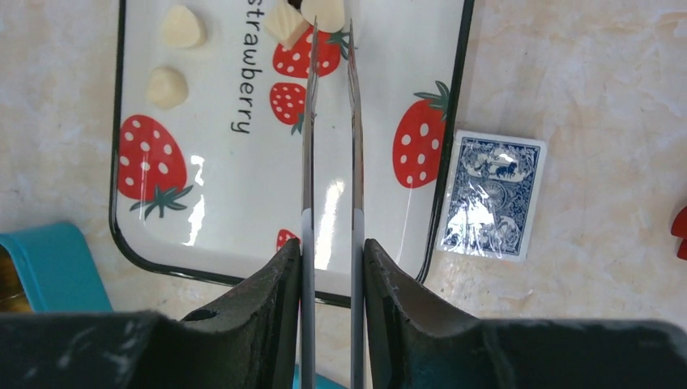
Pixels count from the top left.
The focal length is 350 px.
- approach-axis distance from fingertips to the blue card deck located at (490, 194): 8 cm
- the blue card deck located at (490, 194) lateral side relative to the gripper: right
